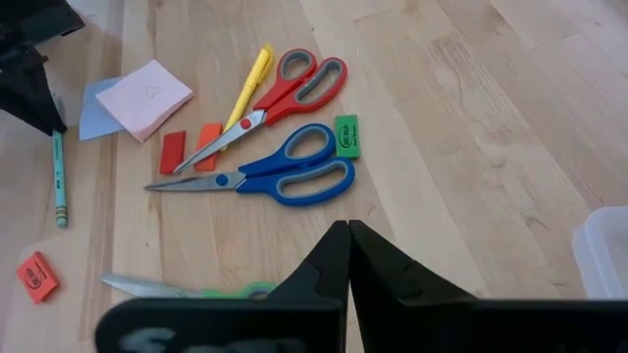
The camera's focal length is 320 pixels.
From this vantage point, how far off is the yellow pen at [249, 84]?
32.7 centimeters
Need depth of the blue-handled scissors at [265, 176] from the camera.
27.5 centimeters
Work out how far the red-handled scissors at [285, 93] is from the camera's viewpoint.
31.2 centimeters
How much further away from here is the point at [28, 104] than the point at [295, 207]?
5.6 centimeters
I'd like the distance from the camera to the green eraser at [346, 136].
28.2 centimeters
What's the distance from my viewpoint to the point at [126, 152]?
32.4 centimeters
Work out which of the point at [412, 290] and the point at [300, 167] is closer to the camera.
The point at [412, 290]
